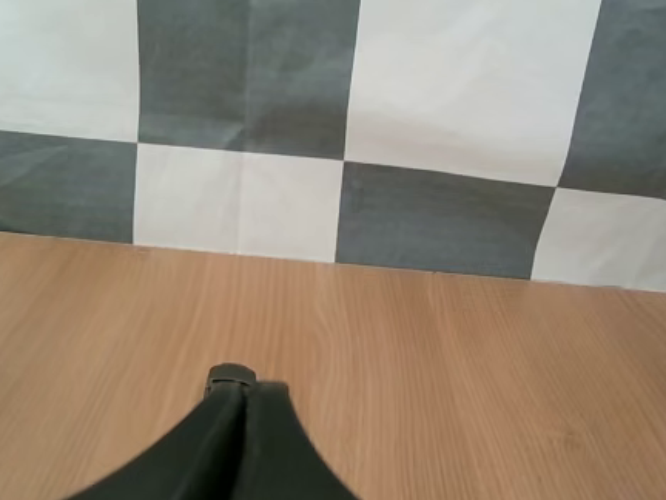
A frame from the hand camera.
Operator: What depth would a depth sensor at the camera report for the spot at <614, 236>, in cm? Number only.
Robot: 45.9
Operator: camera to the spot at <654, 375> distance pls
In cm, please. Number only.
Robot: 38.8
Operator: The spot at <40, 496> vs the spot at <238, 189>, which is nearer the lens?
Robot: spot at <40, 496>
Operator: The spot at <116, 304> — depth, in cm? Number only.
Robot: 38.8
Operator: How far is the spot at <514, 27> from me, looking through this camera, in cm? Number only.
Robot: 40.3
